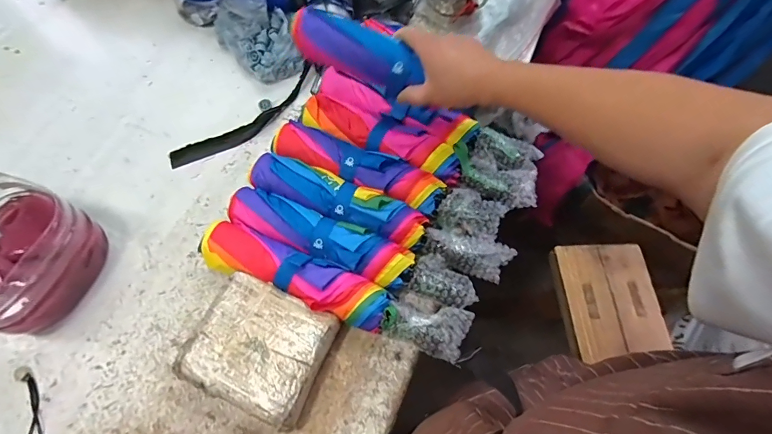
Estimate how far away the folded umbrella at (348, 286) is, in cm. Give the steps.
Endpoints: (200, 240), (460, 340)
Actual span ≈ 31.5 cm
Span in the image = √((460 − 200)² + (340 − 240)²) = 279 px
Focal length ≈ 400 px
Depth = focal length × actual span / span in the image = 400 × 31.5 / 279 = 45.2 cm
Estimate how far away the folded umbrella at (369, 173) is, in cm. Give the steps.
Endpoints: (279, 131), (441, 198)
Actual span ≈ 22.2 cm
Span in the image = √((441 − 279)² + (198 − 131)²) = 175 px
Depth = focal length × actual span / span in the image = 400 × 22.2 / 175 = 50.7 cm
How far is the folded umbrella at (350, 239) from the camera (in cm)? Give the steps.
Endpoints: (231, 196), (476, 301)
Actual span ≈ 31.5 cm
Span in the image = √((476 − 231)² + (301 − 196)²) = 267 px
Depth = focal length × actual span / span in the image = 400 × 31.5 / 267 = 47.2 cm
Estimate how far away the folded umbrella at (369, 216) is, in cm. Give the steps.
Endpoints: (254, 162), (504, 265)
Actual span ≈ 32.8 cm
Span in the image = √((504 − 254)² + (265 − 162)²) = 270 px
Depth = focal length × actual span / span in the image = 400 × 32.8 / 270 = 48.6 cm
